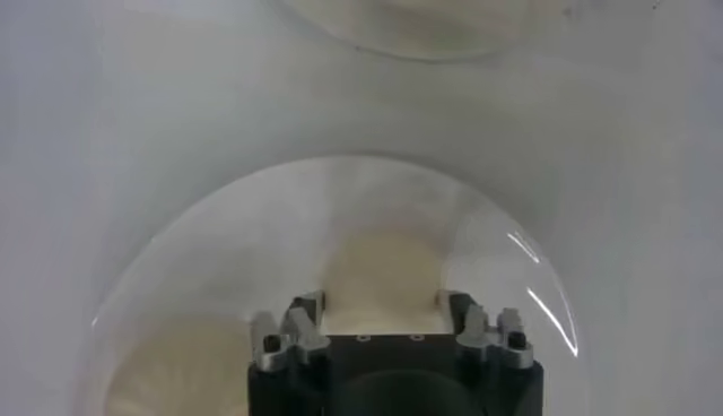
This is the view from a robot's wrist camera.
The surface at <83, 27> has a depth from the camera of twenty-two centimetres.
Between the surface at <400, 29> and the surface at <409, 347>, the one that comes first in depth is the surface at <409, 347>.
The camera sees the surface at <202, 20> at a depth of twenty-three centimetres.
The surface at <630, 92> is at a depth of twenty-seven centimetres.
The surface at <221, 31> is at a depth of twenty-three centimetres.
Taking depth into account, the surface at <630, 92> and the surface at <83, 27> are thirty-seven centimetres apart.
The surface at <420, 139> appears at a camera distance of twenty-five centimetres.
